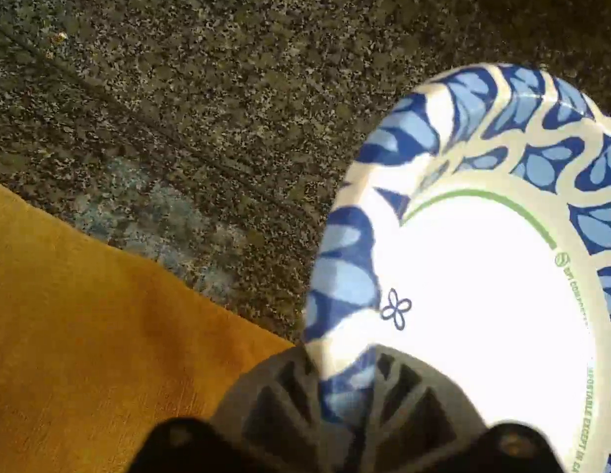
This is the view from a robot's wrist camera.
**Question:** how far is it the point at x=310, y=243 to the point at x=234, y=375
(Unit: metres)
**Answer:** Approximately 0.232 metres.

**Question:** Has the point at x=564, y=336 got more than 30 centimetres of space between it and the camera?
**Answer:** No.

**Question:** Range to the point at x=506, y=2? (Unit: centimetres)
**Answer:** Somewhere near 42.4 centimetres.

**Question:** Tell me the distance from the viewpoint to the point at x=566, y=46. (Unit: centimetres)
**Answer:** I'd estimate 44.3 centimetres.

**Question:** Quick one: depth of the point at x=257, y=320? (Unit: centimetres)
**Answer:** I'd estimate 41.0 centimetres.

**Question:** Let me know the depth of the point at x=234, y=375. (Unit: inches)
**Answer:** Close to 13.5 inches.

